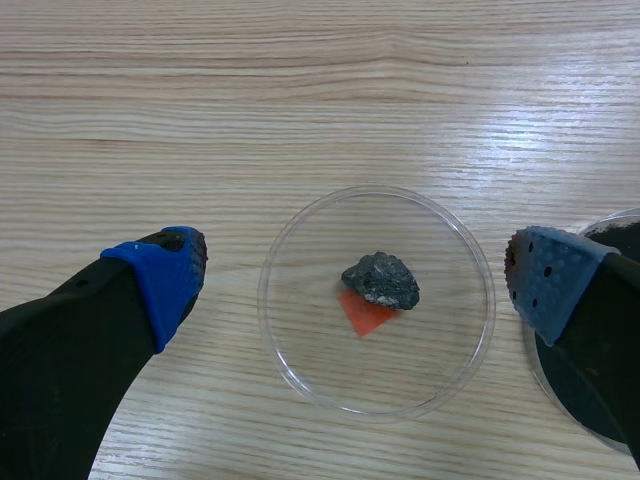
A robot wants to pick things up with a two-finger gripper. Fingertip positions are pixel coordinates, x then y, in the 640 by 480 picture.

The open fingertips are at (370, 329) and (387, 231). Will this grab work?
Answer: Yes

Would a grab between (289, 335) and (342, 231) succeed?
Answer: No

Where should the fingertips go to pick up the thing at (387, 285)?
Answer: [[361, 327], [405, 235]]

